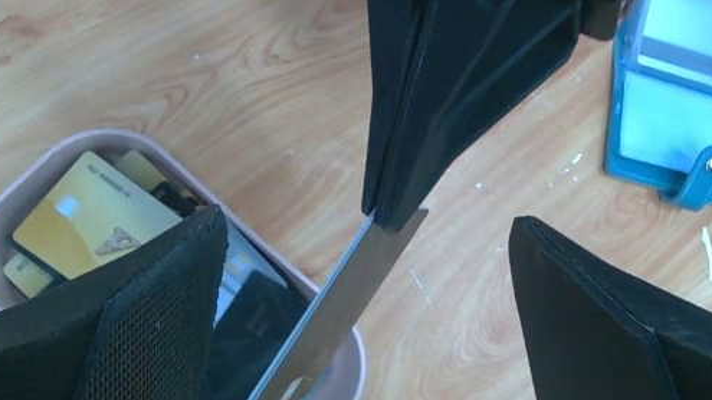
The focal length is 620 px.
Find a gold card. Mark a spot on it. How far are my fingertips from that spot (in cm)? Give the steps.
Where the fingertips would meet: pixel (367, 220), depth ~ 14.9 cm
Gold card: pixel (94, 216), depth ~ 30.5 cm
Ahead = object depth - fingertip depth = 30.5 - 14.9 = 15.6 cm
Right of the fingertips ~ -13.5 cm
Down from the fingertips ~ 1.8 cm
Straight-line distance = sqrt(ahead**2 + right**2 + down**2) = sqrt(15.6**2 + (-13.5)**2 + 1.8**2) = 20.7 cm
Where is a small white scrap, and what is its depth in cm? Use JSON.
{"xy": [708, 245], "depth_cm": 40.3}
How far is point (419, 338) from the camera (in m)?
0.35
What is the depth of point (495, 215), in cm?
37.8
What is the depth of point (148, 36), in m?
0.36
